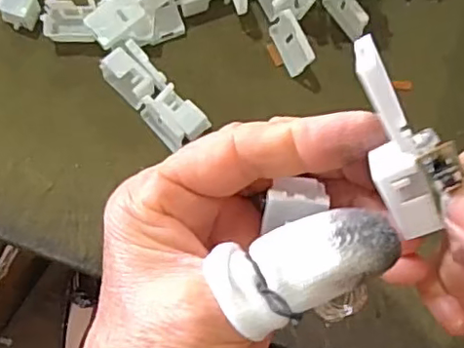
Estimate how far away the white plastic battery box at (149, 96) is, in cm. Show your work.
Opposite edges: (111, 50), (194, 140)
Real size ≈ 5.9 cm
Size in the image = √((194 - 111)² + (140 - 50)²) = 122 px
Focal length ≈ 590 px
Distance = focal length · real size / size in the image = 590 · 5.9 / 122 = 28.5 cm
